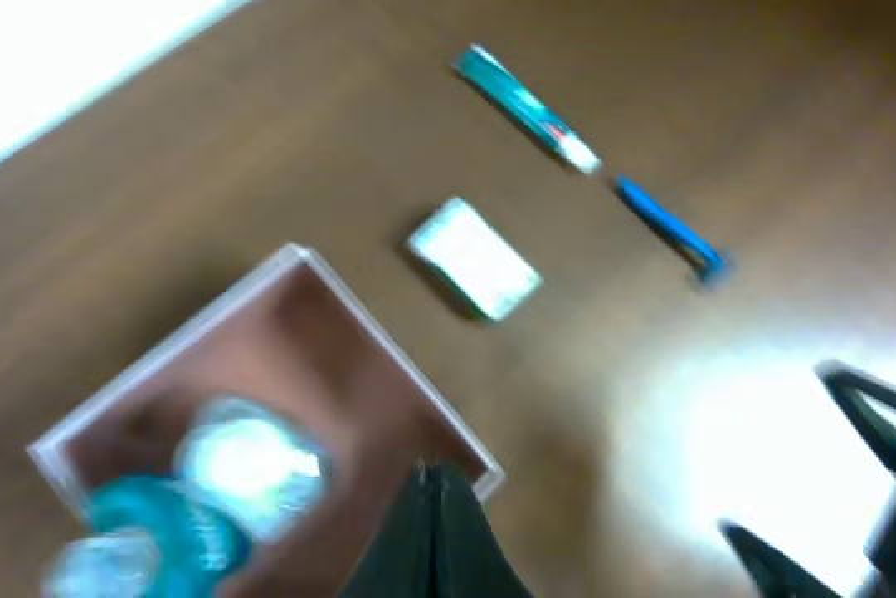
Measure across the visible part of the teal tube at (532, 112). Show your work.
True span ≈ 15.9 cm
Edges: (463, 54), (598, 168)
Apparent span = √((598 - 463)² + (168 - 54)²) = 177 px
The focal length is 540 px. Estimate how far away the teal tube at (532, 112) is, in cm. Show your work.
Distance from the camera = focal length · true span / apparent span = 540 · 15.9 / 177 = 48.5 cm
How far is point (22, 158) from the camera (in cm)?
44.2
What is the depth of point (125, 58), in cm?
46.0
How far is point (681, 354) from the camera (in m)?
0.448
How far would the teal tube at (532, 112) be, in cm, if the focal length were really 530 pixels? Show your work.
Distance from the camera = focal length · true span / apparent span = 530 · 15.9 / 177 = 47.6 cm
